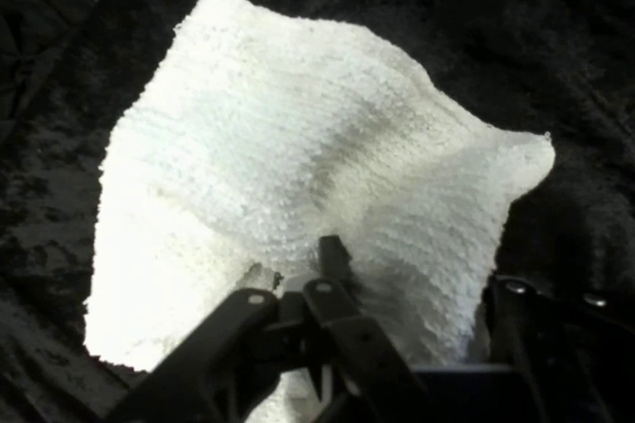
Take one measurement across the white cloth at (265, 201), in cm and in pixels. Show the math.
Physical span ~ 13.0 cm
Opposite edges: (103, 161), (494, 259)
Apparent span = sqrt((494 - 103)**2 + (259 - 161)**2) = 403 px
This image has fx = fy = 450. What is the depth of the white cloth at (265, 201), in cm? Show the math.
Distance = focal length * physical span / apparent span = 450 * 13.0 / 403 = 14.5 cm
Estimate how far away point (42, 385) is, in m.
0.225
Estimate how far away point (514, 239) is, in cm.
17.5
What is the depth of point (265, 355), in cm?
11.5
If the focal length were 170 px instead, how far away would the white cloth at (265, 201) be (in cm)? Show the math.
Distance = focal length * physical span / apparent span = 170 * 13.0 / 403 = 5.5 cm
